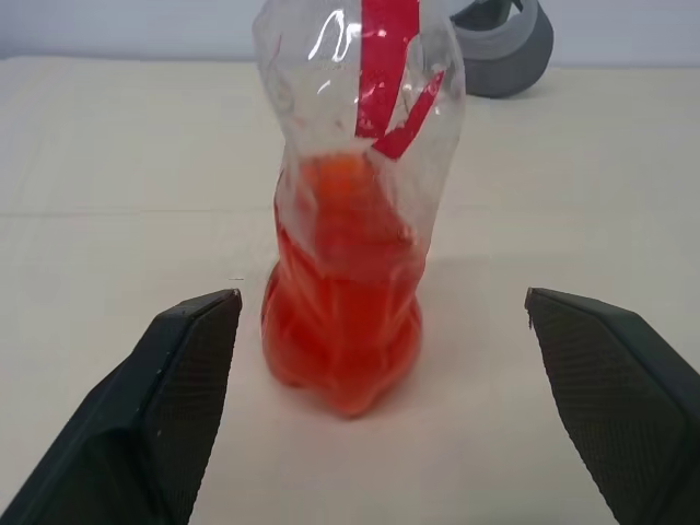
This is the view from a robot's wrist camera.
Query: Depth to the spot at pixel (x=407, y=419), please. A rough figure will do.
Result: It's about 0.15 m away.
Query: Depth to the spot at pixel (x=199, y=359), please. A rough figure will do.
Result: It's about 0.08 m away.
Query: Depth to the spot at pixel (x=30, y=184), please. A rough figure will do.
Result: It's about 0.29 m away.
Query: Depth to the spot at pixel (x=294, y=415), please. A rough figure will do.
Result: It's about 0.15 m away.
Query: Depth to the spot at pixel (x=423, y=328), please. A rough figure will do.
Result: It's about 0.18 m away.
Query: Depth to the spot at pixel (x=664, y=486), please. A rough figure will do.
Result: It's about 0.06 m away.
